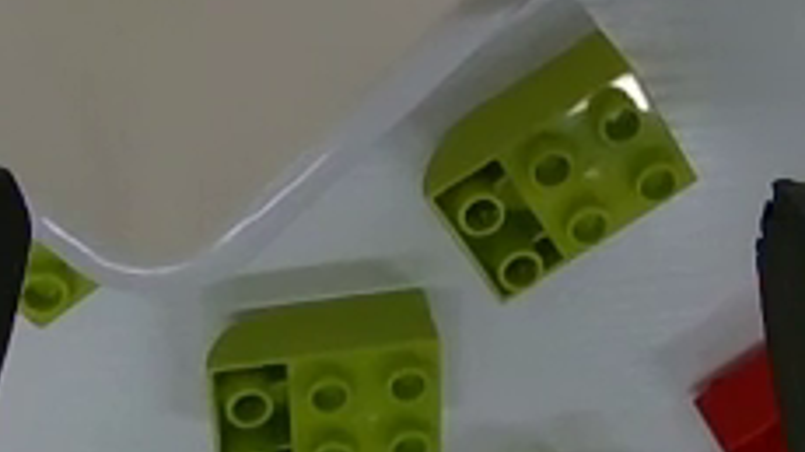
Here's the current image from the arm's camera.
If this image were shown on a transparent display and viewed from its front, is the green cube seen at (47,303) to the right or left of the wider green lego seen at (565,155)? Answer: left
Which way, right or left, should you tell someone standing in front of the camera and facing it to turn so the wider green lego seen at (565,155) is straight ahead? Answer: left
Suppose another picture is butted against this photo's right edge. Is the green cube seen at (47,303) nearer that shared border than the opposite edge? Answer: no
